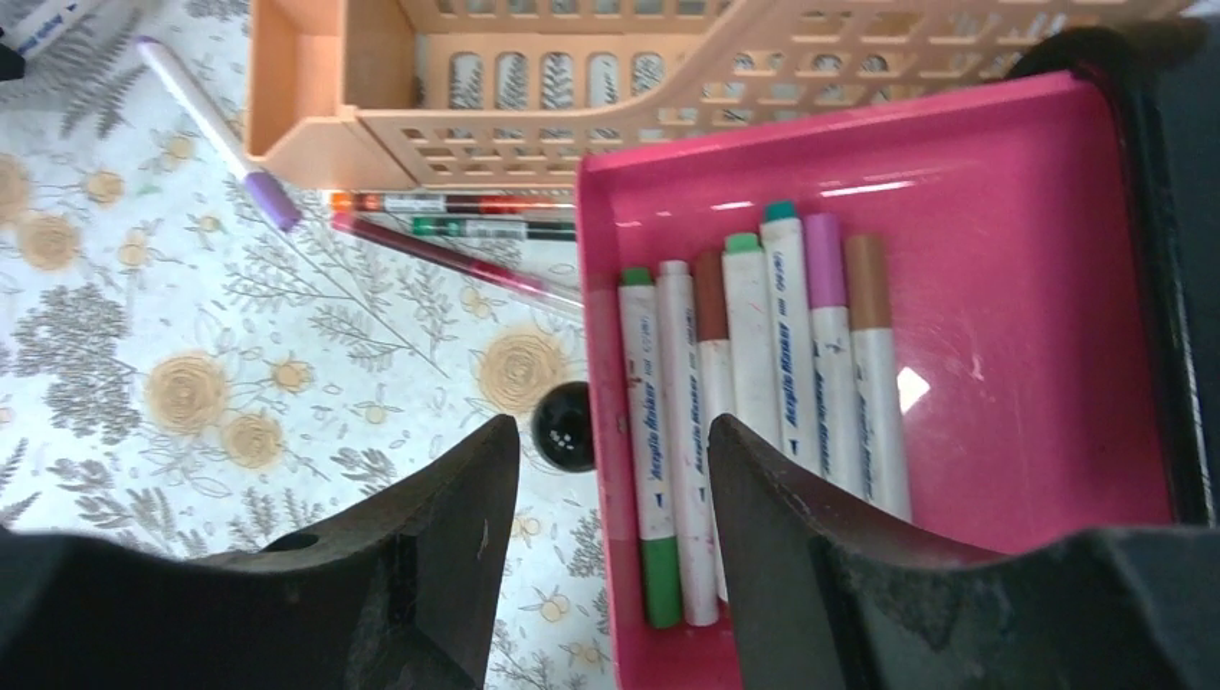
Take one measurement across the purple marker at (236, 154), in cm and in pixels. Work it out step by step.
Physical size ≈ 12.9 cm
Edges: (142, 36), (294, 226)
Apparent size = √((294 − 142)² + (226 − 36)²) = 243 px
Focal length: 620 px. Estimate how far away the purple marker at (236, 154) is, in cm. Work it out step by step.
Distance from the camera = focal length × physical size ÷ apparent size = 620 × 12.9 ÷ 243 = 32.9 cm
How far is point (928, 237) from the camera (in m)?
0.195
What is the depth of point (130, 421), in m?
0.313
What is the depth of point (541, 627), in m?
0.313
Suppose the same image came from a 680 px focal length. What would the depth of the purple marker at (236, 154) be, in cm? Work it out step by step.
Distance from the camera = focal length × physical size ÷ apparent size = 680 × 12.9 ÷ 243 = 36.1 cm
